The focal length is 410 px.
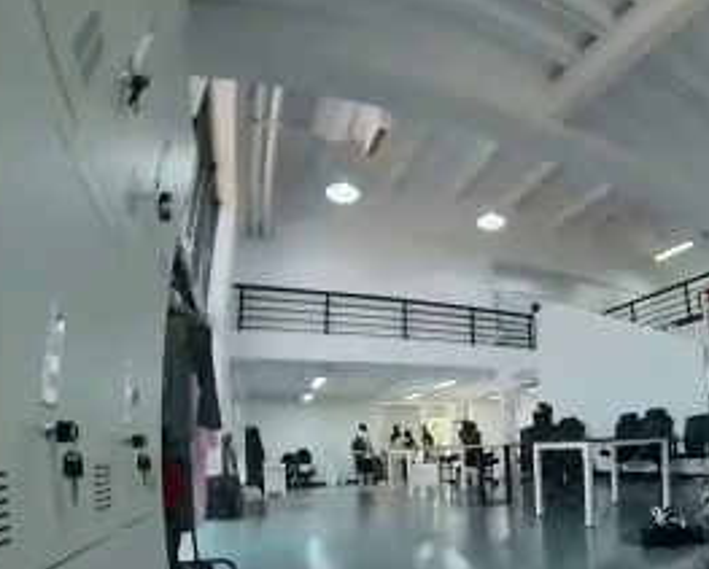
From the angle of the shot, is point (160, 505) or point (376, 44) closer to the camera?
point (160, 505)

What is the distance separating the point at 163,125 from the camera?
2.602 ft

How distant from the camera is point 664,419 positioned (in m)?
4.410

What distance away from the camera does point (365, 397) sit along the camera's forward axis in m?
6.616

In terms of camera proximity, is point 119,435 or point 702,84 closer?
point 119,435

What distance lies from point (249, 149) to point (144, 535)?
571.6 cm

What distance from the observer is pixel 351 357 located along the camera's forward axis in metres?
6.412

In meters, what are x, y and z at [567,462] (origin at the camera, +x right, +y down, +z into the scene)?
(2.377, 1.973, 3.847)

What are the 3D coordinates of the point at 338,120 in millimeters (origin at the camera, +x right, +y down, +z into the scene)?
(-272, -2191, 5668)

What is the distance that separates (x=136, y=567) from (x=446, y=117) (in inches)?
82.46

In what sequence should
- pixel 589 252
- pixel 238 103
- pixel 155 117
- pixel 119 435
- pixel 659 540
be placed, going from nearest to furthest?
1. pixel 119 435
2. pixel 155 117
3. pixel 659 540
4. pixel 238 103
5. pixel 589 252

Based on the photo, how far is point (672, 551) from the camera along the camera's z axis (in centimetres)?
152.1

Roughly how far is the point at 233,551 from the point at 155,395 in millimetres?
2623

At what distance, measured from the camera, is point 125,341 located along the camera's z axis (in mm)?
673

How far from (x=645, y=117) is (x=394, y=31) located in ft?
4.858

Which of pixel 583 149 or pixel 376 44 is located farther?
pixel 583 149

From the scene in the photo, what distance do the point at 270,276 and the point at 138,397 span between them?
6.120 m

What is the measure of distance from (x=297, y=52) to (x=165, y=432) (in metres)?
1.599

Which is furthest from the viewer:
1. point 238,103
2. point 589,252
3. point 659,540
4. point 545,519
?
point 589,252

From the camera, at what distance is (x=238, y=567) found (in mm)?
2326

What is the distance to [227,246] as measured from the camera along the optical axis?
20.595ft

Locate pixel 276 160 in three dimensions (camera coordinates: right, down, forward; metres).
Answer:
(-1.191, -1.858, 6.475)

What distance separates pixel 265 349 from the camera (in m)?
6.341
